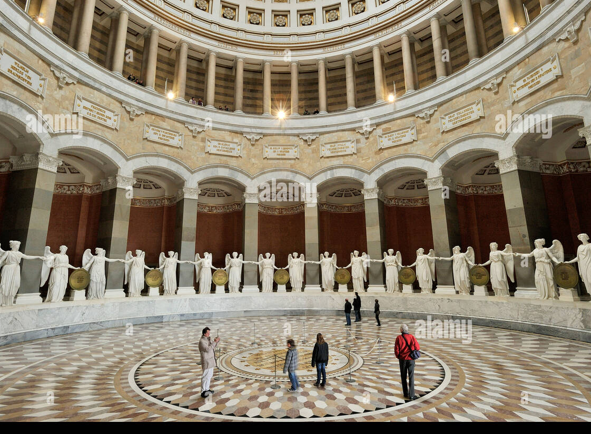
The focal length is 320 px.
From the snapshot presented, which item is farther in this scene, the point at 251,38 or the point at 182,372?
the point at 251,38

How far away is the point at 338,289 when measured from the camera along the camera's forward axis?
578 inches

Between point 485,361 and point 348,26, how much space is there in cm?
1764

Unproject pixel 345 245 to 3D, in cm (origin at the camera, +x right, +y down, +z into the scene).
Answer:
(275, 160, 1789)

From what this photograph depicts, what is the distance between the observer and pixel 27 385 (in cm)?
463

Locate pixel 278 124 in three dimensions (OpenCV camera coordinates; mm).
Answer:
(-897, -4830, 16683)

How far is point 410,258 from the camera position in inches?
656

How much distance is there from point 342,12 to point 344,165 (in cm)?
925

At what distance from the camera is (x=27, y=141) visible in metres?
10.3

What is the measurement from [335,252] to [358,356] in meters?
11.6

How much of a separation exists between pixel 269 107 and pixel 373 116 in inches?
216

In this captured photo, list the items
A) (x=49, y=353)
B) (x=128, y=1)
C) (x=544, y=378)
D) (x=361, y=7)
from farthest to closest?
1. (x=361, y=7)
2. (x=128, y=1)
3. (x=49, y=353)
4. (x=544, y=378)

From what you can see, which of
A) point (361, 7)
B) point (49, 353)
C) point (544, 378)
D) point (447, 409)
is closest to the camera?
point (447, 409)

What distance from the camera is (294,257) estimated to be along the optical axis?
1564 centimetres

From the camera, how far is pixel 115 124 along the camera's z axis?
12.7 m

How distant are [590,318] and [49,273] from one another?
15589 millimetres

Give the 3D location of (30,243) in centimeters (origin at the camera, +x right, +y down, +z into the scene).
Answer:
(-829, 82, 984)

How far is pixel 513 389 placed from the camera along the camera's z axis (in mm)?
4535

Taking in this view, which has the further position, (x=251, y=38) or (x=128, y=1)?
(x=251, y=38)

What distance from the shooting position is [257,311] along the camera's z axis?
12724 millimetres

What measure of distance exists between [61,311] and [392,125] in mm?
14438

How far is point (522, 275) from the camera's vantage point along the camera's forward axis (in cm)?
1056

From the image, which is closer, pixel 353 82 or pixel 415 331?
pixel 415 331
